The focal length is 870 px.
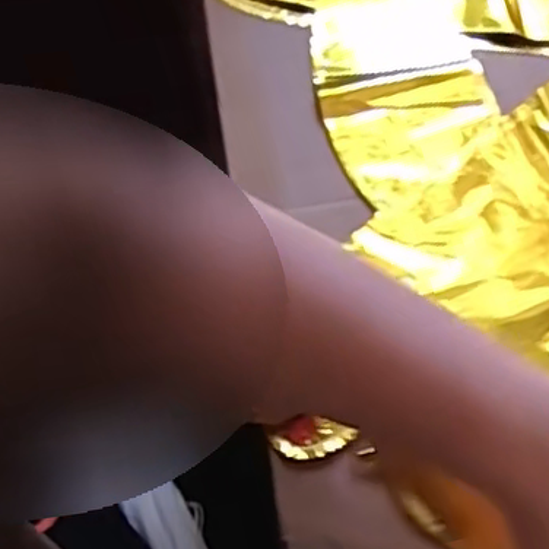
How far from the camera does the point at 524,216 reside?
18.53 inches

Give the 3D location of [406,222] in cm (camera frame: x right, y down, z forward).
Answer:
(7.3, -2.9, 47.5)

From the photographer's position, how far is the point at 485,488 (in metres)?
0.33

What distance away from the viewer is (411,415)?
1.106 feet

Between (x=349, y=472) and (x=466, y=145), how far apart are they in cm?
20.4

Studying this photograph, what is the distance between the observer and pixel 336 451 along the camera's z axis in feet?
1.35

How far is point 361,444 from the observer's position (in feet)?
1.34

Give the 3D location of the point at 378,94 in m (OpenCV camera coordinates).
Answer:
(0.063, -0.108, 0.519)

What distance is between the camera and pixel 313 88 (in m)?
0.53

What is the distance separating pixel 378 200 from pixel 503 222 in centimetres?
7.0

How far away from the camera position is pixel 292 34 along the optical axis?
0.56 m

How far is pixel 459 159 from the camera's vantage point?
0.50 m

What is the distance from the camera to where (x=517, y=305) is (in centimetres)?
44.2

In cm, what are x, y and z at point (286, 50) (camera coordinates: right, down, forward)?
(0.8, -14.1, 54.9)
